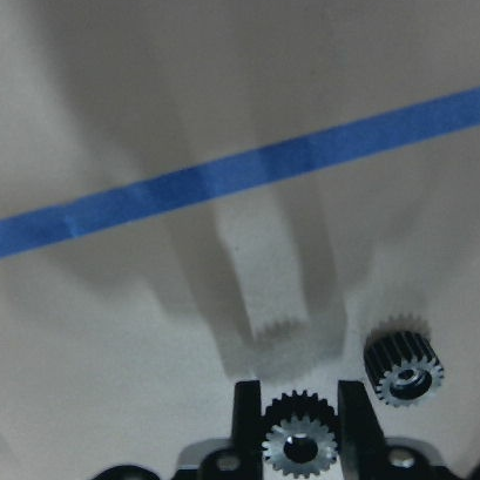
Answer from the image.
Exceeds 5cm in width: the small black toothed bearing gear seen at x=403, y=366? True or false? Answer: false
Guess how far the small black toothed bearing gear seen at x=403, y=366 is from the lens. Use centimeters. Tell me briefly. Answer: Somewhere near 15.7cm.
